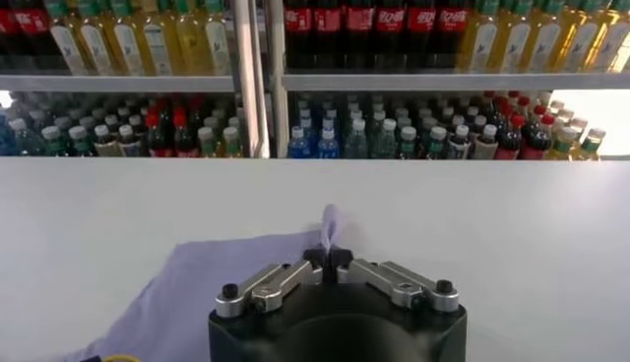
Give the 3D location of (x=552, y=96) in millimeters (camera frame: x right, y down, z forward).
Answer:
(754, -283, 1042)

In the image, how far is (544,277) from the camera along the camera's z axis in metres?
0.211

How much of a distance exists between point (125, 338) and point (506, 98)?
1067 mm

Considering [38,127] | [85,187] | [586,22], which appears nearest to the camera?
[85,187]

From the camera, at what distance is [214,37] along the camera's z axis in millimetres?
757

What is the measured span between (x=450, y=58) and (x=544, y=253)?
0.685 meters

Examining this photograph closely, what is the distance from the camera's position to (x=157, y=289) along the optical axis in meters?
0.206

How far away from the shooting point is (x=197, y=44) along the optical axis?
77.6 centimetres

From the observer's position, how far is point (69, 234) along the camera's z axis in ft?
0.798

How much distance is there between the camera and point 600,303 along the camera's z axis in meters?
0.196

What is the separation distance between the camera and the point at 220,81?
0.785 metres

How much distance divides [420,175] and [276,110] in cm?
59.1

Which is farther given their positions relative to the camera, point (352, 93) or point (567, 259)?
point (352, 93)

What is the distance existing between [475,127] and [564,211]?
0.688 m

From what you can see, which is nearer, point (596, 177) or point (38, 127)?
point (596, 177)

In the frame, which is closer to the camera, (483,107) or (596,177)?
(596,177)

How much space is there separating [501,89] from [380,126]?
0.307m

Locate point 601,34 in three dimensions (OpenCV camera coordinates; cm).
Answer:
(64.8, -34.3, 74.2)

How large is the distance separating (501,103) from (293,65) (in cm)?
61.0

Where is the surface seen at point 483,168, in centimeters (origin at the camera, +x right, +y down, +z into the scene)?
(16.1, -1.6, 31.7)

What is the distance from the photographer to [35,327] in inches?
7.22

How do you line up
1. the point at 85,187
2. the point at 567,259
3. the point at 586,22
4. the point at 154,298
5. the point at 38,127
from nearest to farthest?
1. the point at 154,298
2. the point at 567,259
3. the point at 85,187
4. the point at 586,22
5. the point at 38,127

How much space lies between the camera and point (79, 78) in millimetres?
788
